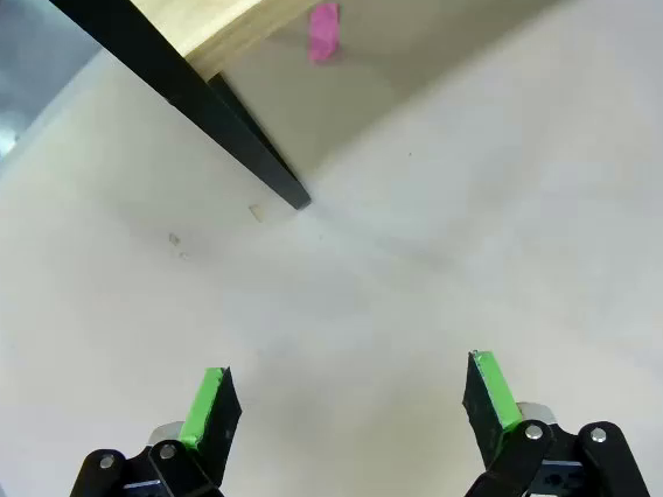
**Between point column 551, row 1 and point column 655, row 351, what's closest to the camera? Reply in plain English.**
Point column 655, row 351 is nearer.

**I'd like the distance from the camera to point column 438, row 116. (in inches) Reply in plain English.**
It's 9.8 inches away.

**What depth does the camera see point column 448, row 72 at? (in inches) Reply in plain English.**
It's about 9.8 inches away.

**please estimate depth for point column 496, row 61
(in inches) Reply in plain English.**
Its depth is about 9.7 inches.

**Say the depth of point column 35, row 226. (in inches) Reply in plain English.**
Looks like 11.4 inches.

